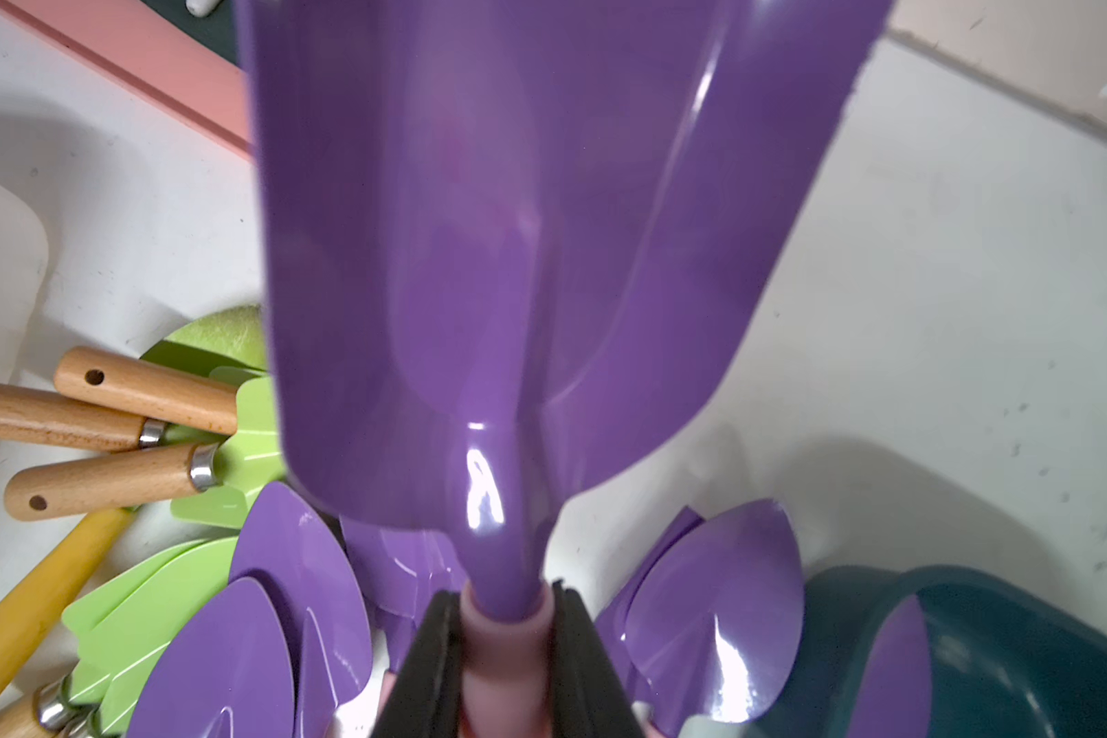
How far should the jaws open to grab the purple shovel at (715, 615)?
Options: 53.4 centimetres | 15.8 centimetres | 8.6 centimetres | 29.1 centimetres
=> 8.6 centimetres
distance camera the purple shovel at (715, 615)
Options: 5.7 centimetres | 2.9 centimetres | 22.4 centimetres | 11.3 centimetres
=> 22.4 centimetres
